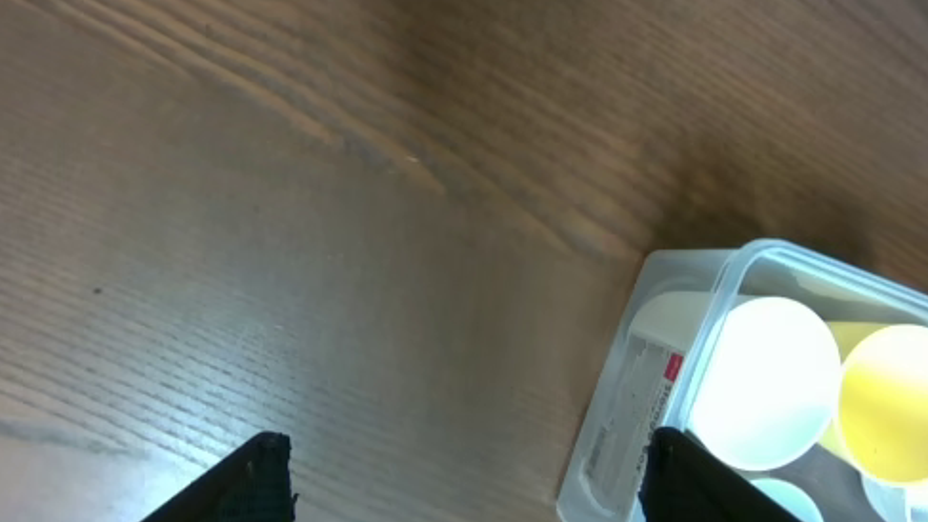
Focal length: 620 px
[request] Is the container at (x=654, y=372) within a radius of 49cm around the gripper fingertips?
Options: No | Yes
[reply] Yes
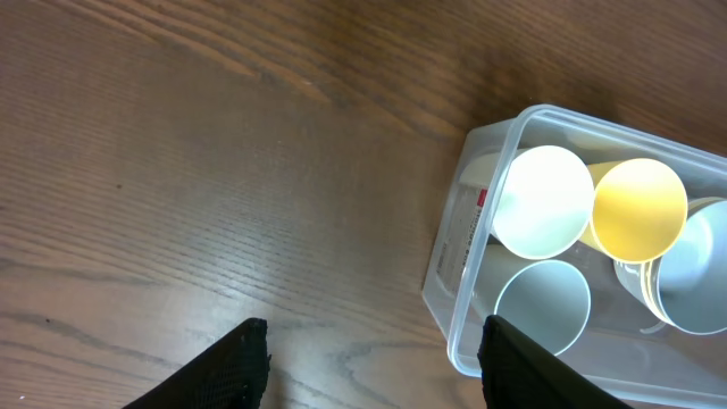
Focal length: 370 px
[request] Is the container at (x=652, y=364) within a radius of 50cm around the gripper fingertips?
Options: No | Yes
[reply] Yes
